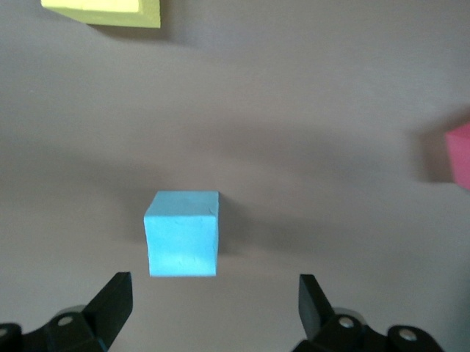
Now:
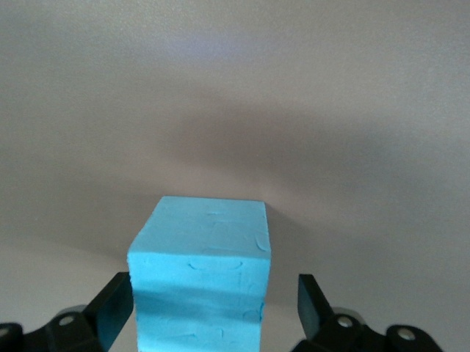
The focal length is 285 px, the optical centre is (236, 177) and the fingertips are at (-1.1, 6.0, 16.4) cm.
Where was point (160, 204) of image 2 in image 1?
[157, 195]
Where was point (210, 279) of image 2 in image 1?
[187, 229]
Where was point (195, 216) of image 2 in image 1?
[178, 200]
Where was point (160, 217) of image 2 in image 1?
[158, 201]
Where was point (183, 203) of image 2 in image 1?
[170, 194]
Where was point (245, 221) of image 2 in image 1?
[205, 201]
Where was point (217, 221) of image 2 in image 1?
[190, 201]
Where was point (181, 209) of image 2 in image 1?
[169, 197]
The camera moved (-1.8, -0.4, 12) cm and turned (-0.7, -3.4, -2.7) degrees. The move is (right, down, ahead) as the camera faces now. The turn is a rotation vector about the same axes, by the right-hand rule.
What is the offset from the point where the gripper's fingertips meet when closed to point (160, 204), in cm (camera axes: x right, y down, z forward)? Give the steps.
Same point in image 1: (157, 195)
Lens distortion: small
Corrected for the turn = (157, 195) rotated by (0.7, 3.4, 2.7) degrees = (174, 188)
Shift in y = 188 - 204 = -16 px
Pixels from centre = 188 - 177 = 11 px
Depth = (focal length * move down - pixels from centre * move ahead) / shift = (285 * (-0.4) - 11 * 12) / (-16) = (-114 - 132) / (-16) = -246 / (-16) = 15.4 cm
Right of the camera = (x - centre x) * depth / focal length = (160 - 236) * 15.4 / 285 = -4.1 cm
Down from the camera = (y - centre y) * depth / focal length = (204 - 177) * 15.4 / 285 = 1.5 cm
From the fingertips = (right, down, depth) - fingertips = (-4.1, 1.5, 15.4) - (-1.1, 6.0, 16.4) = (-3.0, -4.5, -1.0) cm
Between the fingers? no
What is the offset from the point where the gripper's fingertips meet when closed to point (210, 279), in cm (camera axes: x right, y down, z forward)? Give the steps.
Same point in image 1: (187, 229)
Lens distortion: small
Corrected for the turn = (187, 229) rotated by (0.7, 3.4, 2.7) degrees = (202, 223)
Shift in y = 223 - 279 = -56 px
Pixels from centre = 223 - 177 = 46 px
Depth = (focal length * move down - pixels from centre * move ahead) / shift = (285 * (-0.4) - 46 * 12) / (-56) = (-114 - 552) / (-56) = -666 / (-56) = 11.9 cm
Right of the camera = (x - centre x) * depth / focal length = (210 - 236) * 11.9 / 285 = -1.1 cm
Down from the camera = (y - centre y) * depth / focal length = (279 - 177) * 11.9 / 285 = 4.3 cm
From the fingertips = (right, down, depth) - fingertips = (-1.1, 4.3, 11.9) - (-1.1, 6.0, 16.4) = (0.0, -1.7, -4.5) cm
Between the fingers? no
